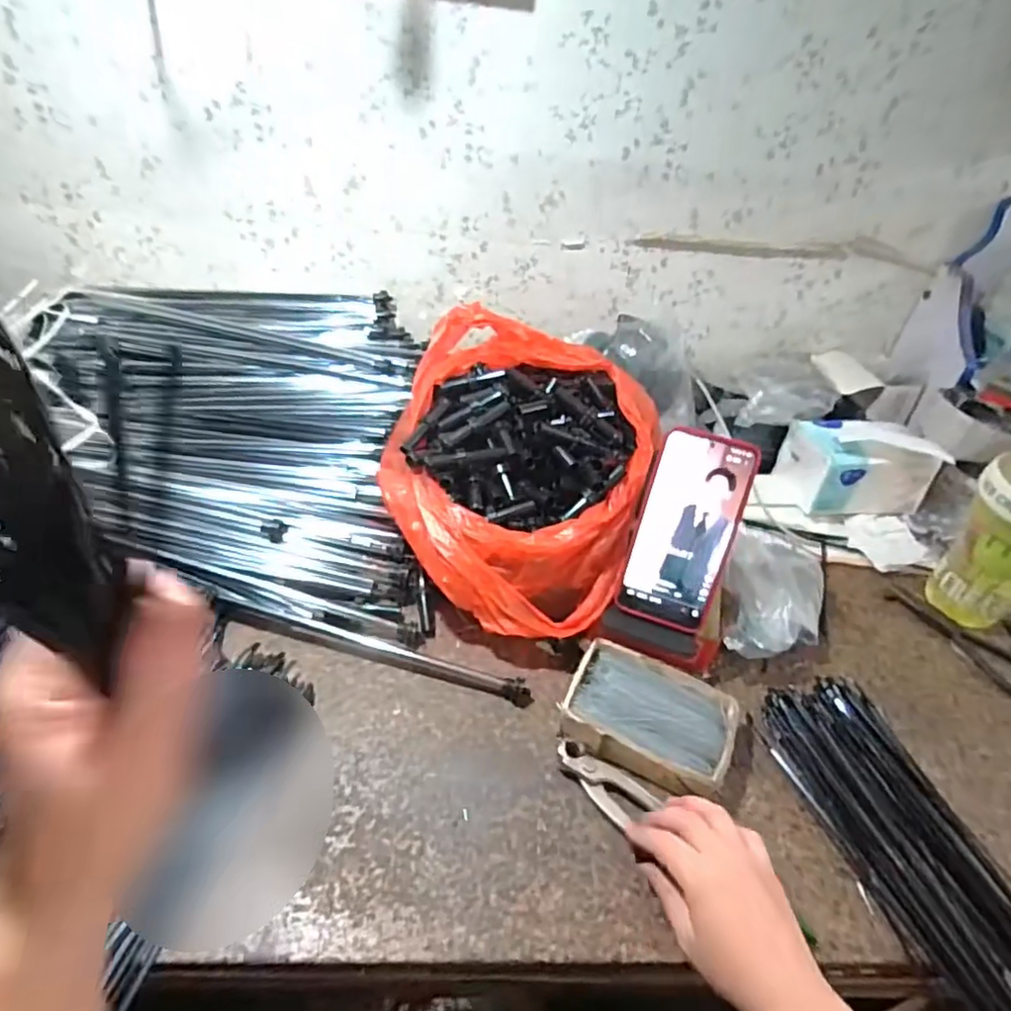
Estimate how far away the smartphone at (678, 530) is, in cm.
52.0
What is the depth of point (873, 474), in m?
0.69
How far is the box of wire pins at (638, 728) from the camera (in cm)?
50.9
